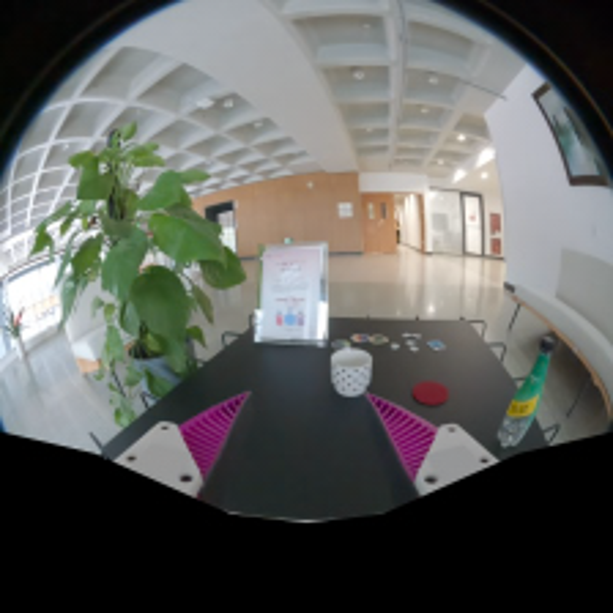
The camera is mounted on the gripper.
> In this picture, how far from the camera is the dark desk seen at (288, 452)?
About 35 cm
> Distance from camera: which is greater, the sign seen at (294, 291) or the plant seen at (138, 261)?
The sign
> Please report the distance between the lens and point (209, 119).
About 289 cm
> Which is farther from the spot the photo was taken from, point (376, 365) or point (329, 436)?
Point (376, 365)
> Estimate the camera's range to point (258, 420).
About 43 cm
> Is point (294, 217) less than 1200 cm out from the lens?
Yes
